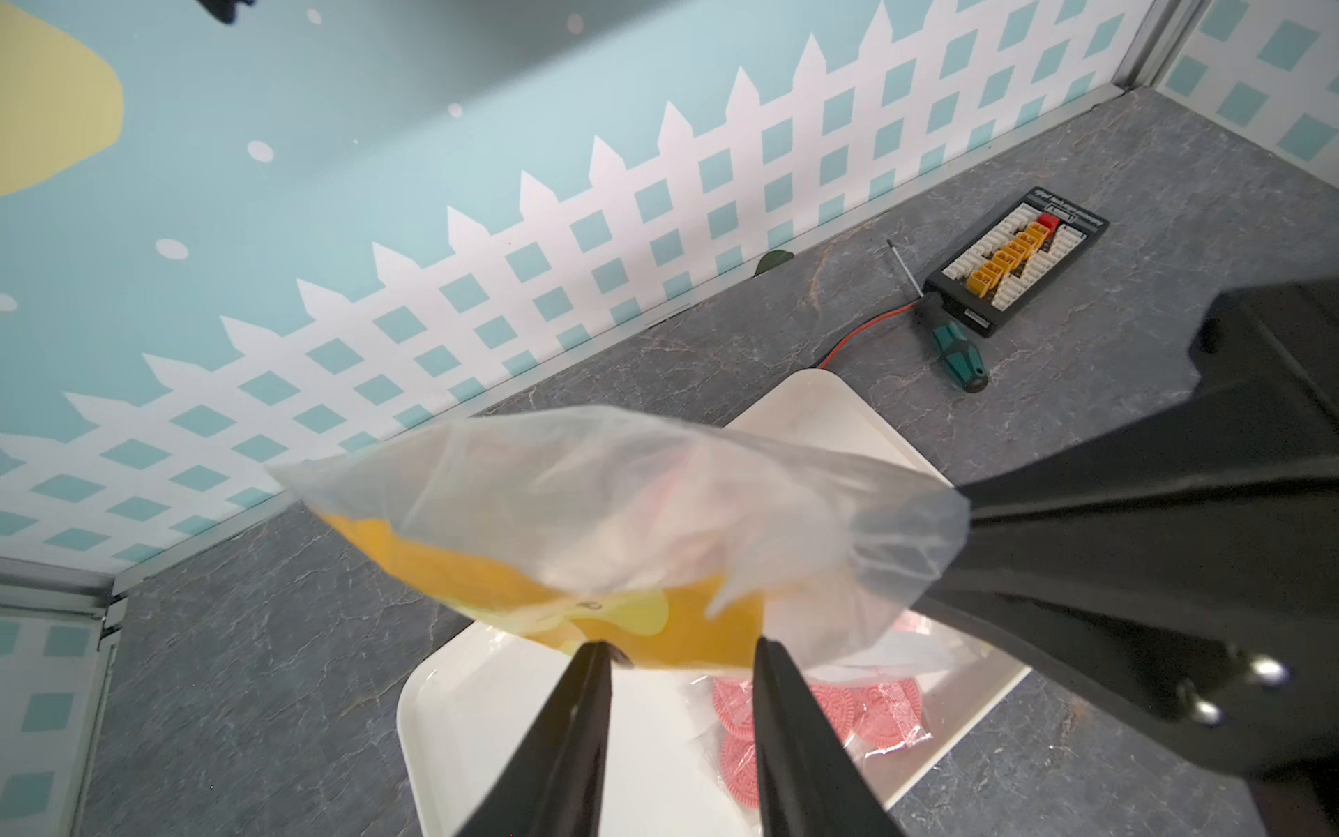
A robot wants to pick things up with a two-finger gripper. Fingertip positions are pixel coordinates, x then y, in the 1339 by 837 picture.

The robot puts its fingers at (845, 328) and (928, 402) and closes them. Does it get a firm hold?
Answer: No

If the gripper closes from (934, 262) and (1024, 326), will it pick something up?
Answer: Yes

